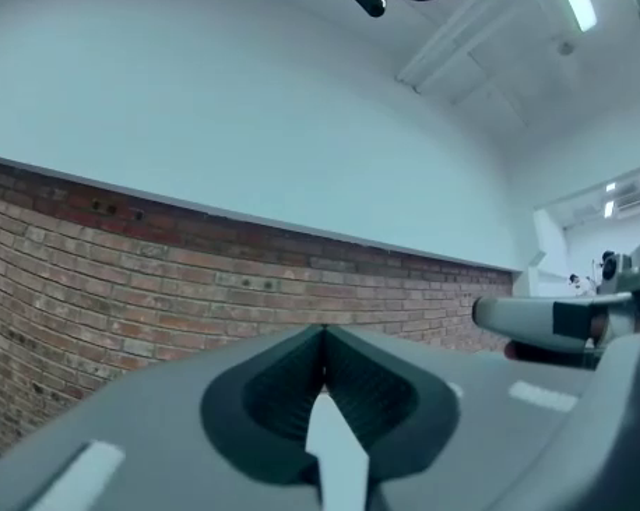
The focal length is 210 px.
camera-to-point 460,155 distance (centimeters): 129
distance camera to point 507,268 (centimeters): 144
point 222,172 range from camera (centimeters): 58
point 166,249 depth value (centimeters): 57
